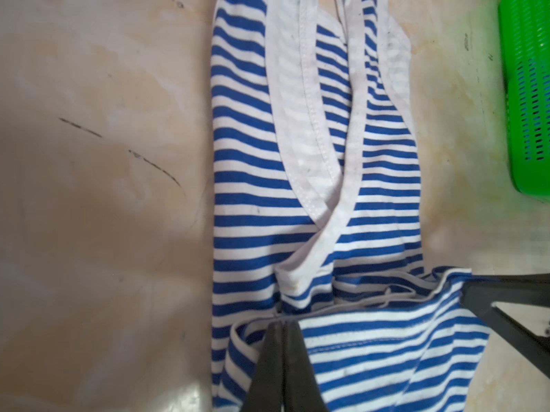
Roughly how far is pixel (260, 393) from pixel (524, 373) in the actual scene? Report lengths in cm. Roughly is fine. Answer: 43 centimetres.
Which has more distance from the camera: pixel (519, 161) or pixel (130, 278)? Answer: Pixel (519, 161).
how far is pixel (130, 278) from pixel (309, 121) in real life
Report lengths in cm. Roughly is fine. Answer: 12 centimetres.
Which of pixel (260, 393) or pixel (304, 208) is the shorter distance from the camera? Answer: Pixel (260, 393).
Between pixel (309, 121) and pixel (524, 373), which is at greater depth? Answer: Pixel (524, 373).
How far from the camera would you say pixel (264, 56) is? Report lengths in cm. Roughly is fine. Answer: 13 centimetres.
